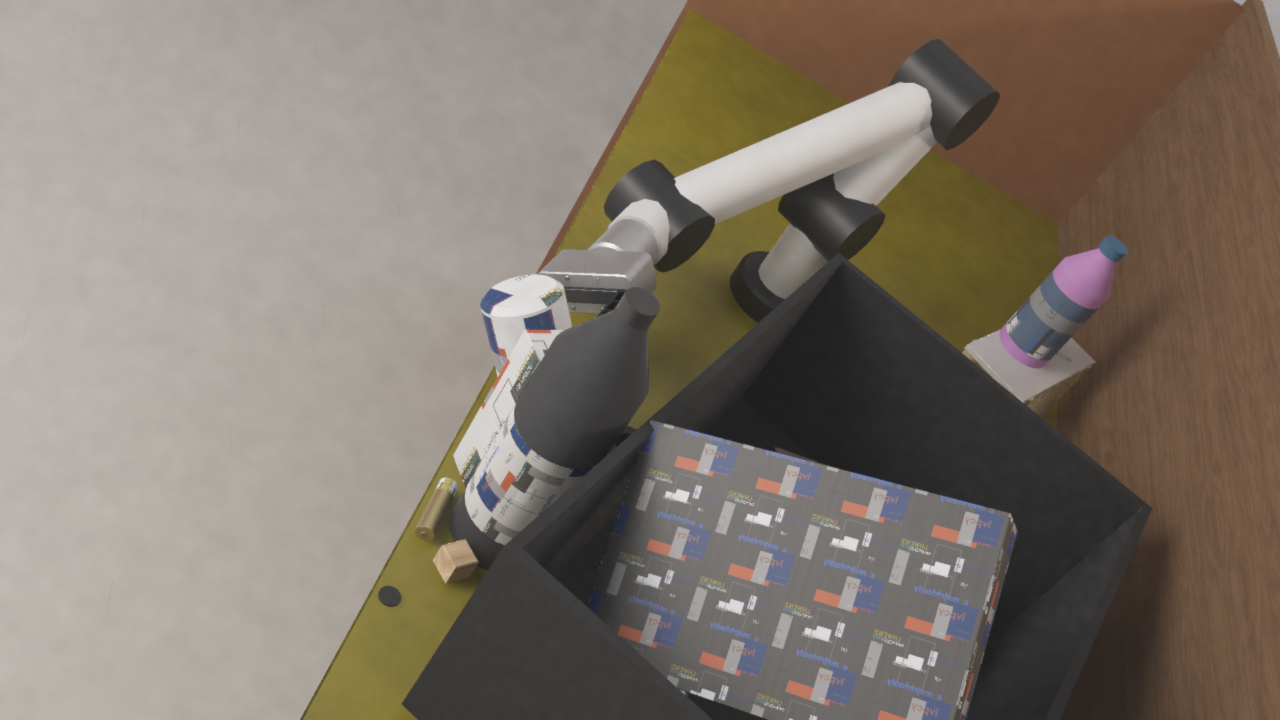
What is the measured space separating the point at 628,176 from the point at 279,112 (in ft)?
4.433

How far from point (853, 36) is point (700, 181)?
72.4 cm

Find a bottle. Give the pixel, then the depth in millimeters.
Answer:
(1062, 304), 1606 millimeters

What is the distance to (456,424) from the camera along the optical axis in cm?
228.9

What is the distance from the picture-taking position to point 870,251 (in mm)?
1889

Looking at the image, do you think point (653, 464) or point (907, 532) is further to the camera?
point (653, 464)

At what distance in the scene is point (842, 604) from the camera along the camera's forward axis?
1.010 meters

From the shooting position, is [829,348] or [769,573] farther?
[829,348]

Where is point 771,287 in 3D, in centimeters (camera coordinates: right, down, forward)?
(15.8, -8.7, 164.9)

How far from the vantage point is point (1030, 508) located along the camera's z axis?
4.635 feet

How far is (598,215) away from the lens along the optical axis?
5.448 feet

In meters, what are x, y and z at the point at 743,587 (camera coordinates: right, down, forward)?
(0.078, 0.172, 1.039)

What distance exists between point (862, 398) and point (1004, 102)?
2.771 ft

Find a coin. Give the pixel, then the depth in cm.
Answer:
(389, 596), 115.3 cm

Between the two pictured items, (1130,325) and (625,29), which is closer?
(1130,325)

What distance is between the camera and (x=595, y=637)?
94.5cm

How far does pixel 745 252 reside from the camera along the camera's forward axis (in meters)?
1.749

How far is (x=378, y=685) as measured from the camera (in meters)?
1.094

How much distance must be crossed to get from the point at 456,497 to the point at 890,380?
47.5cm
